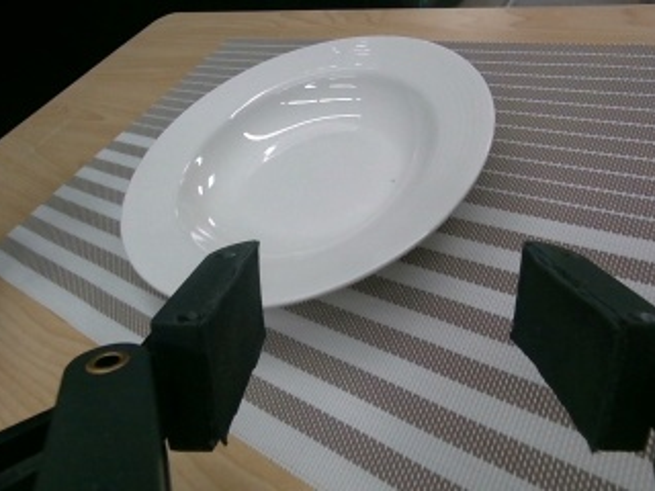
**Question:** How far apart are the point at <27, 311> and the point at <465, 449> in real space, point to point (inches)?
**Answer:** 10.8 inches.

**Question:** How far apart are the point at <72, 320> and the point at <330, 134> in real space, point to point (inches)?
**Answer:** 7.6 inches.

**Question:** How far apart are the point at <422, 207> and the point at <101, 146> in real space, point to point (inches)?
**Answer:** 12.7 inches.

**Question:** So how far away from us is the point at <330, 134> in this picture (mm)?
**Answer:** 290 millimetres.

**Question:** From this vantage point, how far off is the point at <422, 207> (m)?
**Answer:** 0.190 metres.

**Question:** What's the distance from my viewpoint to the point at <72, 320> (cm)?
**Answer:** 27.0 centimetres.

